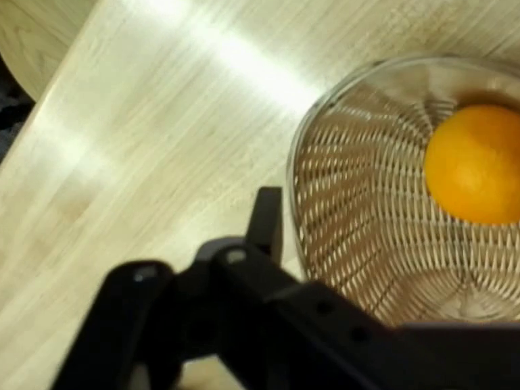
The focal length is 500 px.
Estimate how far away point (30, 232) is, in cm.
43.4
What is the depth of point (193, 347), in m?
0.11
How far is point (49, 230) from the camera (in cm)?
42.4
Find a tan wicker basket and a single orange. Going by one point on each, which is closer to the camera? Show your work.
Tan wicker basket: pixel (354, 180), depth ~ 27.3 cm
Single orange: pixel (489, 164), depth ~ 20.5 cm
Depths: 20.5 < 27.3
Closer: single orange
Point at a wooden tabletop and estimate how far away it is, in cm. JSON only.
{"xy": [198, 112], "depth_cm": 31.9}
